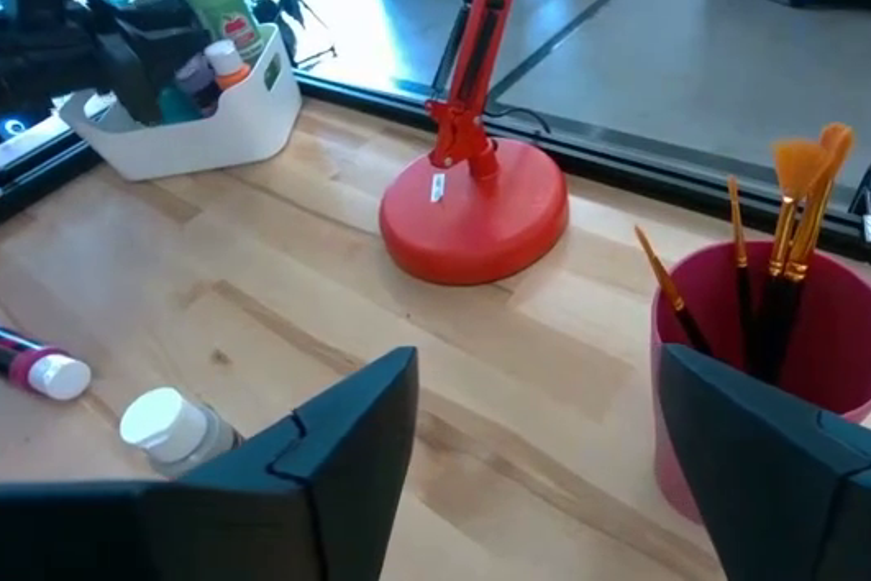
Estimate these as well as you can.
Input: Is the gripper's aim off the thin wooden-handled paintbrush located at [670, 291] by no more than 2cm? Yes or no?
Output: no
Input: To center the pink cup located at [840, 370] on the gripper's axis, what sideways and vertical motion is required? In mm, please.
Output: right by 115mm; down by 44mm
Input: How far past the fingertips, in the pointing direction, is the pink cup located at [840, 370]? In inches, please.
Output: ~3.0in
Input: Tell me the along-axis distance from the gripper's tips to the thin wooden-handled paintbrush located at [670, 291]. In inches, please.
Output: ~3.1in
